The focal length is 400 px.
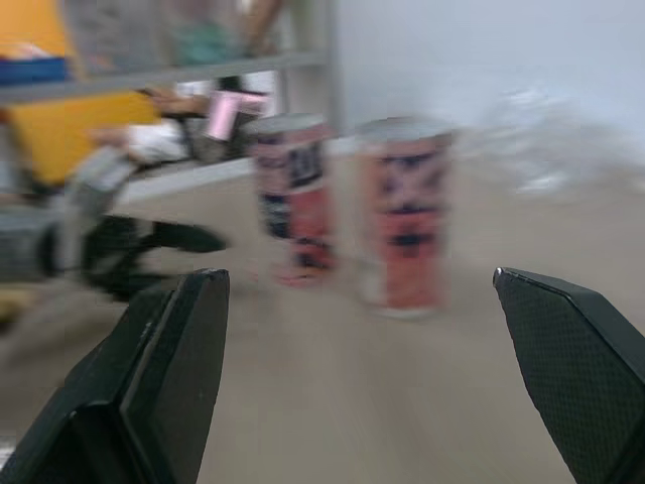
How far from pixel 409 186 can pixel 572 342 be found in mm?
203

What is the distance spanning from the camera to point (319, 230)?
13.71 inches

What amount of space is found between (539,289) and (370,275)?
23.3 cm

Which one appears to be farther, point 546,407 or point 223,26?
point 223,26

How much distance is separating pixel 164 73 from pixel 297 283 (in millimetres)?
791

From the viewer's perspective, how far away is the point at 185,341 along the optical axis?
0.067 meters

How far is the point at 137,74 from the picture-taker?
0.915 m

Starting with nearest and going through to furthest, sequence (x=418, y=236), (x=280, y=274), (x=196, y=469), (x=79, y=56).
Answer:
(x=196, y=469) → (x=418, y=236) → (x=280, y=274) → (x=79, y=56)

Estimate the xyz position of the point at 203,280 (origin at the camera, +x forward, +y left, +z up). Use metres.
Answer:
(0.081, 0.025, -0.008)

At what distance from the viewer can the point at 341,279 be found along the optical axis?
14.53 inches

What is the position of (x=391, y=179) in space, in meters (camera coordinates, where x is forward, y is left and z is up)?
(0.266, -0.046, 0.043)

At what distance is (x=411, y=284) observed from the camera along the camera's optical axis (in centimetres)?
30.5

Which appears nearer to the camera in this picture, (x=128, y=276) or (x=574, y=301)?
(x=574, y=301)

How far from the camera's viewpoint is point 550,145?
493 mm

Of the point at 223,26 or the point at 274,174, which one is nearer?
the point at 274,174

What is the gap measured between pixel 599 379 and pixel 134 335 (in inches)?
3.03

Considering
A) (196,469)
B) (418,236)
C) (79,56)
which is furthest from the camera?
(79,56)

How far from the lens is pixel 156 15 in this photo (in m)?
0.890

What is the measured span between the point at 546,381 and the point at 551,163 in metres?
0.480

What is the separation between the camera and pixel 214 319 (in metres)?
0.086

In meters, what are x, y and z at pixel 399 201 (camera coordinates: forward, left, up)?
(0.271, -0.052, 0.029)

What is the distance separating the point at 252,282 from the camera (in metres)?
0.375

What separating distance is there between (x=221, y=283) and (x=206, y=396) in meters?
0.026
